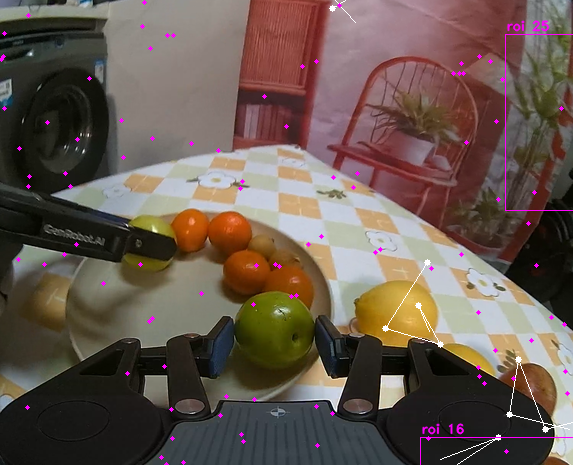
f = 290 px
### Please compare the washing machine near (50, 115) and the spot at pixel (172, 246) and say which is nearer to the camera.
the spot at pixel (172, 246)

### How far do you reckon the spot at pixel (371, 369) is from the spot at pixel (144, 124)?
about 125.3 cm

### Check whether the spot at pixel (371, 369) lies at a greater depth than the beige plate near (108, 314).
nope

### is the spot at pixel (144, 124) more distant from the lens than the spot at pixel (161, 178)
yep

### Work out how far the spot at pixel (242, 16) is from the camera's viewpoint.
about 80.7 cm

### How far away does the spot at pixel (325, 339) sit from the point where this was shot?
about 11.1 cm

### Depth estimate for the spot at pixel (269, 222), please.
about 32.3 cm

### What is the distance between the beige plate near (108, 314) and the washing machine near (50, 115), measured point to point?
about 103.8 cm

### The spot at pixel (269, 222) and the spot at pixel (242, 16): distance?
about 92.5 cm

